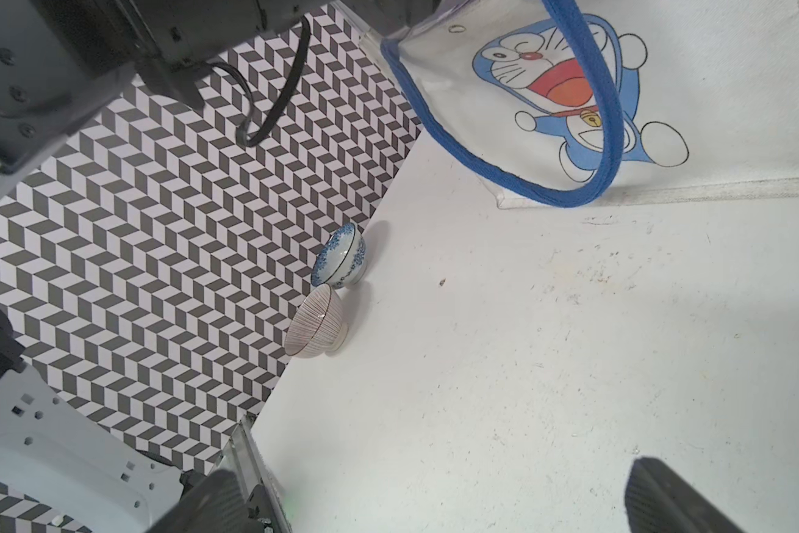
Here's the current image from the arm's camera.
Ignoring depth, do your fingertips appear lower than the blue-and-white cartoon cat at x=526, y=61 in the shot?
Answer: yes
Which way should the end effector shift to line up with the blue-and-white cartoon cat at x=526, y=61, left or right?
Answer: right
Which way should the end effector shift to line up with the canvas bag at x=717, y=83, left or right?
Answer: right
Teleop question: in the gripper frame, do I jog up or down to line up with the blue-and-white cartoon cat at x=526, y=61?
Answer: up
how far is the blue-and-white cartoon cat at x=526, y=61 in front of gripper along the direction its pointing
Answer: 25.4 centimetres
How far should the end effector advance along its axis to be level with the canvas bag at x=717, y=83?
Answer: 20.0 centimetres
